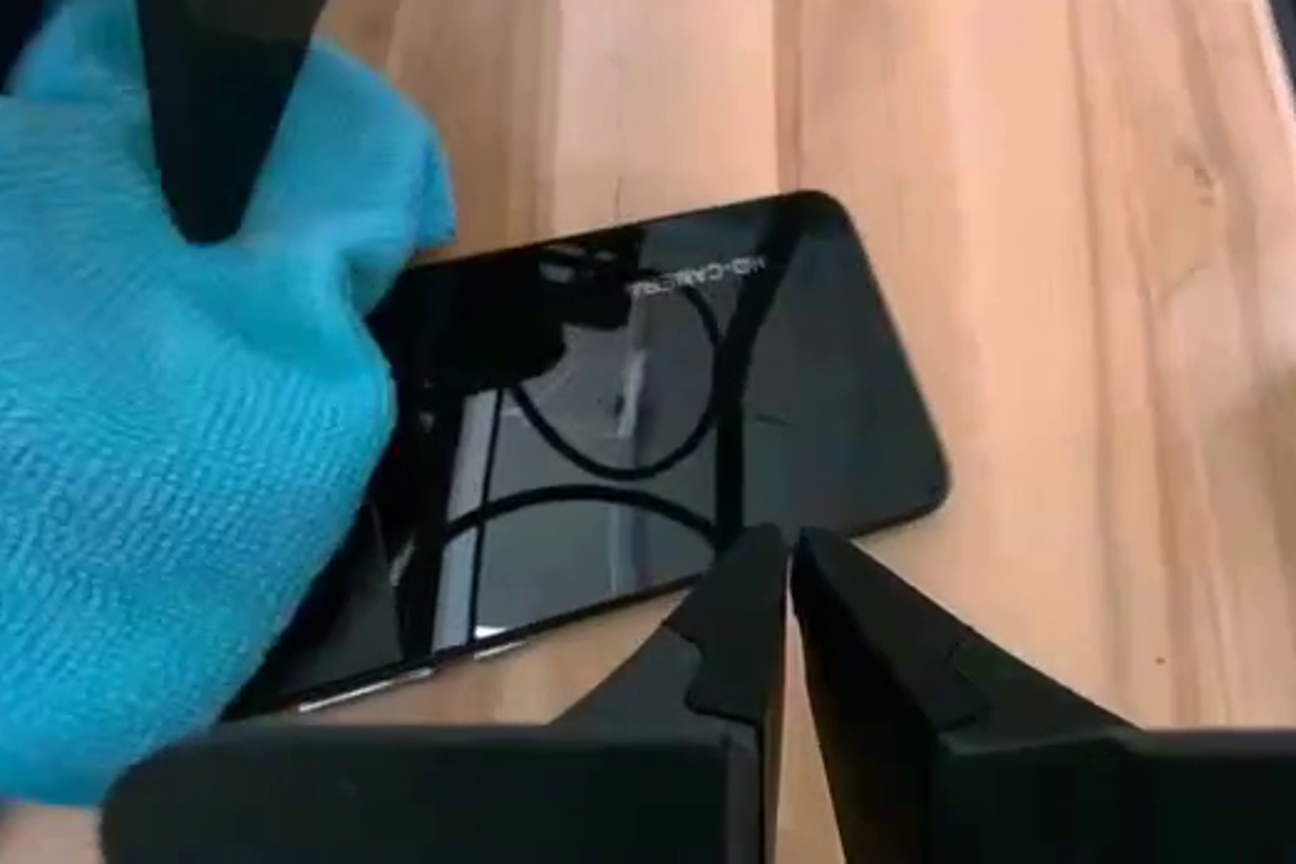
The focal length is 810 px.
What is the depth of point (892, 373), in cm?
17.0
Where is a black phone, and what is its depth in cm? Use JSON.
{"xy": [659, 396], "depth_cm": 16.2}
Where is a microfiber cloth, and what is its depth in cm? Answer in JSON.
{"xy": [152, 592], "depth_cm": 11.0}
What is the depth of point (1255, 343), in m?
0.19
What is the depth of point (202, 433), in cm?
11.2
